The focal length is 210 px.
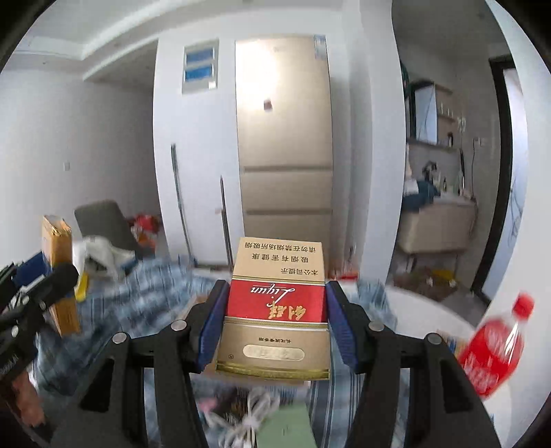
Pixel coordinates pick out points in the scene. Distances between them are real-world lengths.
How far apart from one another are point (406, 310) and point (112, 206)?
53.84 inches

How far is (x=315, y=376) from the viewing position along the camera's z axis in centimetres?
8.6

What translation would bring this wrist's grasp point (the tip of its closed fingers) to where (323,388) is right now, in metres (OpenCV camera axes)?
(0.074, 0.210, 0.127)

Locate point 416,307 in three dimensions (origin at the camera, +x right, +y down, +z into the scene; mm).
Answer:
(342, 187, 403)

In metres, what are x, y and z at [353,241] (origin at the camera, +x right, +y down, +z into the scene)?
(0.616, 0.087, 1.569)

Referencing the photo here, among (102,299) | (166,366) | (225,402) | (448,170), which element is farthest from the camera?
(448,170)

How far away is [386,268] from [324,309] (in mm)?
1535

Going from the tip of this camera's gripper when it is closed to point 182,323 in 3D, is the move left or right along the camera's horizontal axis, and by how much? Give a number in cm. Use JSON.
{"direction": "left", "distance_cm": 4.0}

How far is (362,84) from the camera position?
1.087m

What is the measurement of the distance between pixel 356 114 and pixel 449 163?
109.0cm

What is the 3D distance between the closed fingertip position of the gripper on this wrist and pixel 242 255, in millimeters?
29

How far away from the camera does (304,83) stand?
941mm

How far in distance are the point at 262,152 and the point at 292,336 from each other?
3.665 ft

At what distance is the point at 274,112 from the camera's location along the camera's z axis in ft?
3.337

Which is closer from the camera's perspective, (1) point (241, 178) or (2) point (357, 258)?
(1) point (241, 178)

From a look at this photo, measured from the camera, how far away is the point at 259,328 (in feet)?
0.331

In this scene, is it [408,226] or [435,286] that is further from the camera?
[435,286]

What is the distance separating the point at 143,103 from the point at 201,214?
8.736 ft

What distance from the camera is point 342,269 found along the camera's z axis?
152.9 centimetres

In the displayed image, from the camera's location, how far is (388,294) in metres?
0.459

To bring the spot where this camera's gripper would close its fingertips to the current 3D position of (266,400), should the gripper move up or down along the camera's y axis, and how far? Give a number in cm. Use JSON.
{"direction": "down", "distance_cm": 18.1}

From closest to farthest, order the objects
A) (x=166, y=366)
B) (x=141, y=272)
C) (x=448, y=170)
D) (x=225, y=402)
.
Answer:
(x=166, y=366) → (x=225, y=402) → (x=141, y=272) → (x=448, y=170)

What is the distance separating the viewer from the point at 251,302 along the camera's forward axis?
4.35 inches

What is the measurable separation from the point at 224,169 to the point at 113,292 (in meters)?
1.403

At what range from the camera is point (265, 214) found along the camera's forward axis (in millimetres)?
1231

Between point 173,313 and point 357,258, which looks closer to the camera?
point 173,313

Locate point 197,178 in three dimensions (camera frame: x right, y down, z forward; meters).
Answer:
(-0.656, -0.442, 1.689)
